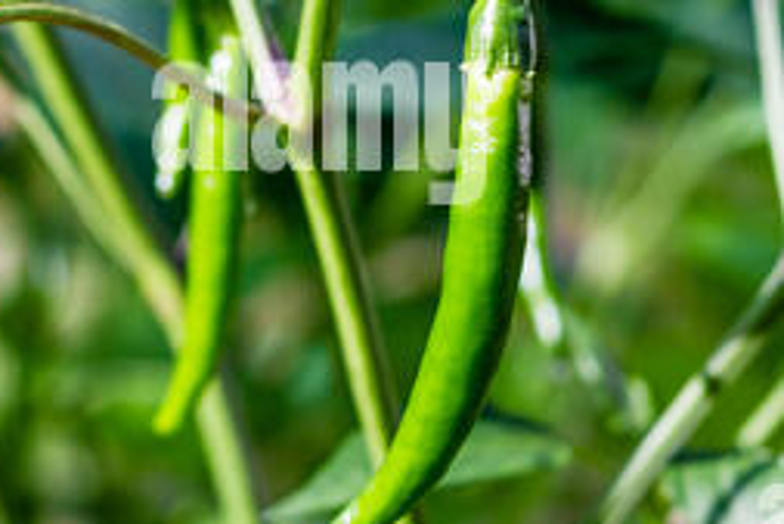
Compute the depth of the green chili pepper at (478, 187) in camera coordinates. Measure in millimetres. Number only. 275
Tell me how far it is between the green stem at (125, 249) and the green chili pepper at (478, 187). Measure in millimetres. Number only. 128
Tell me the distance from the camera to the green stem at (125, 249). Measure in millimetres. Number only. 392
